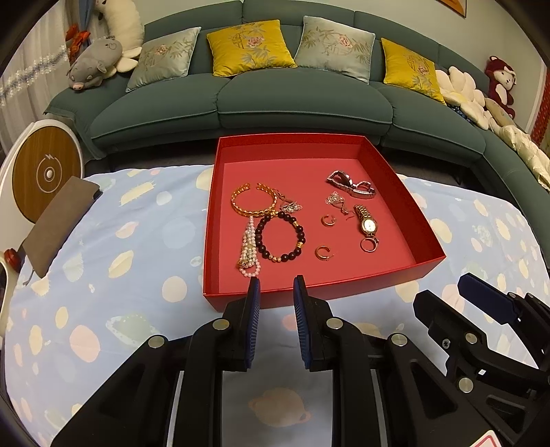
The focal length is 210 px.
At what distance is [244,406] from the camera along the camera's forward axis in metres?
0.136

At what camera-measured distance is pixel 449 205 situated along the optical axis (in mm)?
294

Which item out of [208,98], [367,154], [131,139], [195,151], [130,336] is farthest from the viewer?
[195,151]

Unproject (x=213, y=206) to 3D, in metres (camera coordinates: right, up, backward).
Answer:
(-0.067, 0.026, -0.219)

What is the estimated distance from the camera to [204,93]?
2.234ft

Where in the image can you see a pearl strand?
[249,254]

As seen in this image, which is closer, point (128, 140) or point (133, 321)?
point (133, 321)

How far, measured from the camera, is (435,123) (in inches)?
26.37

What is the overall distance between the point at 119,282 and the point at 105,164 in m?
1.234

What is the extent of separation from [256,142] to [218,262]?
19.4 centimetres

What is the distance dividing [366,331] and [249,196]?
0.218m

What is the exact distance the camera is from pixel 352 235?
0.821 ft

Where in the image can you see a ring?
(368, 245)

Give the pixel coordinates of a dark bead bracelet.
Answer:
[280, 237]

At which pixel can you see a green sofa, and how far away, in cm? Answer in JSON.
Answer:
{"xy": [303, 100], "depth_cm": 67.5}

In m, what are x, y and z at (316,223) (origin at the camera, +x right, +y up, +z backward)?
(0.050, 0.010, -0.260)

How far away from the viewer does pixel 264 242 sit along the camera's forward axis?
239mm

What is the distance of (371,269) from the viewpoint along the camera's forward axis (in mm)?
222

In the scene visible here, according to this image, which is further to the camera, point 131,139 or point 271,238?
point 131,139

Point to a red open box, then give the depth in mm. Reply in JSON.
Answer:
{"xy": [426, 268], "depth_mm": 185}

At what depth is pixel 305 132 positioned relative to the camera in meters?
0.775

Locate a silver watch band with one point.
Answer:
[351,186]

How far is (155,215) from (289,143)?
228 millimetres
